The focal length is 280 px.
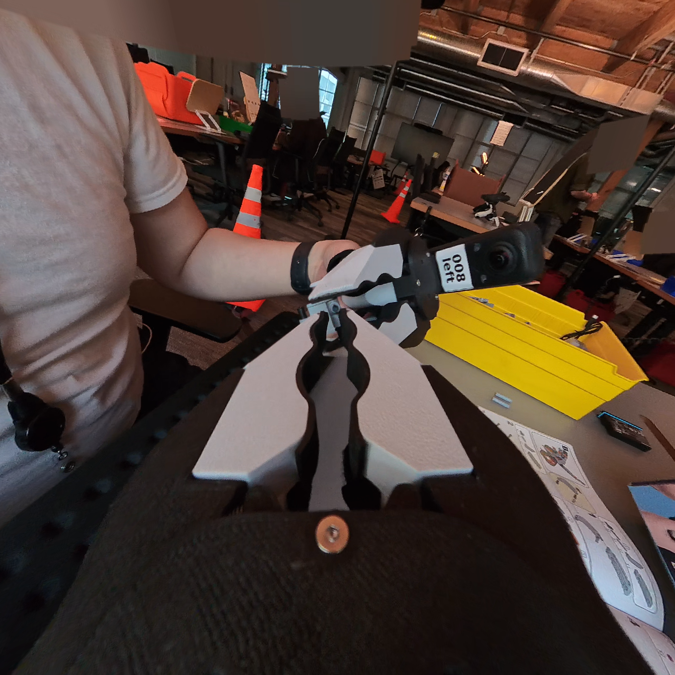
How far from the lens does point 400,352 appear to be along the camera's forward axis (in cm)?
10.2

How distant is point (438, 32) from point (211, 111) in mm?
4724

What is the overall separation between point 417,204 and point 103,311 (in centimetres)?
155.2

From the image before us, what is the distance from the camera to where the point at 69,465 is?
239 mm

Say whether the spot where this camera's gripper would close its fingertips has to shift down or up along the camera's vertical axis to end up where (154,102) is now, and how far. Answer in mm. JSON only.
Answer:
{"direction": "up", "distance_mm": 1730}

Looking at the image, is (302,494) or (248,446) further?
(302,494)

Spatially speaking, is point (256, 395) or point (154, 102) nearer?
point (256, 395)

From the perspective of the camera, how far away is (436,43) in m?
4.714

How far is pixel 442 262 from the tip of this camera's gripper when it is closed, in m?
0.155

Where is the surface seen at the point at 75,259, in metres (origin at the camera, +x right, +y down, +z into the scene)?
(-0.197, -0.059, 0.213)

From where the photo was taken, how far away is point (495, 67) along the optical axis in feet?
14.849

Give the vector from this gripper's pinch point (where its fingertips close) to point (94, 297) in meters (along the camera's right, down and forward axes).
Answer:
(-0.202, -0.020, 0.084)

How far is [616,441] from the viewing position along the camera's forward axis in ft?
1.340

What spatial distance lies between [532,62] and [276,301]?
612.8 centimetres

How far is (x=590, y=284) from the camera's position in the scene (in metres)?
3.109

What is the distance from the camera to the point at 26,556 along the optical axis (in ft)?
0.470

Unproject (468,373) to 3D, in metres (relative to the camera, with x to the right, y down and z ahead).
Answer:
(0.205, 0.056, 0.442)

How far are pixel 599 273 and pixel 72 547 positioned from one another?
4047 mm

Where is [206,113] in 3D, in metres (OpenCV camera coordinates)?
(-1.093, -1.870, 2.363)

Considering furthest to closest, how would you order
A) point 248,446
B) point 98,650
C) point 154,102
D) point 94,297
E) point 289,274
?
1. point 154,102
2. point 289,274
3. point 94,297
4. point 248,446
5. point 98,650

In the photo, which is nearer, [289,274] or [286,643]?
[286,643]

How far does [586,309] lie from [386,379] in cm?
404.1

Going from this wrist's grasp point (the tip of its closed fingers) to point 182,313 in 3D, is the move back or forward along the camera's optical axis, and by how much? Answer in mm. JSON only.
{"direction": "forward", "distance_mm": 348}

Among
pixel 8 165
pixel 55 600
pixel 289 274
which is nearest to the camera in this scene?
pixel 55 600

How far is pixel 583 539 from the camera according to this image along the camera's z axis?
0.804 ft

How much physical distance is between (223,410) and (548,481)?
0.361m

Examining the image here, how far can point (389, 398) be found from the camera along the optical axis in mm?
83
